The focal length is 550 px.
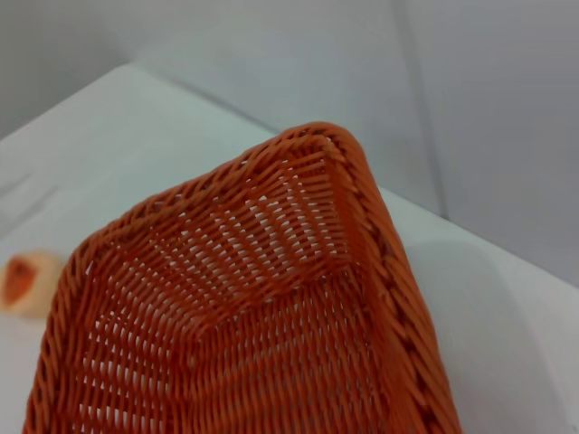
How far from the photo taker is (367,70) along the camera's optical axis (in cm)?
37.0

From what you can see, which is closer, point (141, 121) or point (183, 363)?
point (183, 363)

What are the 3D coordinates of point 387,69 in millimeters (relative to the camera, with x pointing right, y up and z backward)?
(59, 96, -352)

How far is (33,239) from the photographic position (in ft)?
1.803

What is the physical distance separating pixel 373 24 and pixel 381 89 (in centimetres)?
5.0

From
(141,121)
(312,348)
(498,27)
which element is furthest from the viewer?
(141,121)

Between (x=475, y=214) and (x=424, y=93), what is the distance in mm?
101

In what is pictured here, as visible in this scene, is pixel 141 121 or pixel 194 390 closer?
pixel 194 390

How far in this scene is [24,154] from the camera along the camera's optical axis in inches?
27.01

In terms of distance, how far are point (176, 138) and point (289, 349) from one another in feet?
1.041

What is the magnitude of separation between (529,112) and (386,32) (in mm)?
97

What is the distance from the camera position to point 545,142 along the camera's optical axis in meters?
0.293

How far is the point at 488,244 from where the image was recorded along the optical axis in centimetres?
39.9

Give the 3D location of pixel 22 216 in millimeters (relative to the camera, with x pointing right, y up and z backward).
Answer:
(-289, 2, -584)

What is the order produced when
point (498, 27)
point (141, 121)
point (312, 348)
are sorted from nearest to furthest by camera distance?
point (498, 27), point (312, 348), point (141, 121)

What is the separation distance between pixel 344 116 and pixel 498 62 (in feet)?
0.558

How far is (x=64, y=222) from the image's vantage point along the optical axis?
0.554m

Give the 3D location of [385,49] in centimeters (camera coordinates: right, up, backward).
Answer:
(5.6, 10.4, -34.0)

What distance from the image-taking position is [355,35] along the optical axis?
1.162 ft

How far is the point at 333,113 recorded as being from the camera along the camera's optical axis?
447 mm

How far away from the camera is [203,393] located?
0.378 m

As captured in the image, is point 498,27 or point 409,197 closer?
point 498,27

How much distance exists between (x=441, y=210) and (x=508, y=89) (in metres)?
0.145
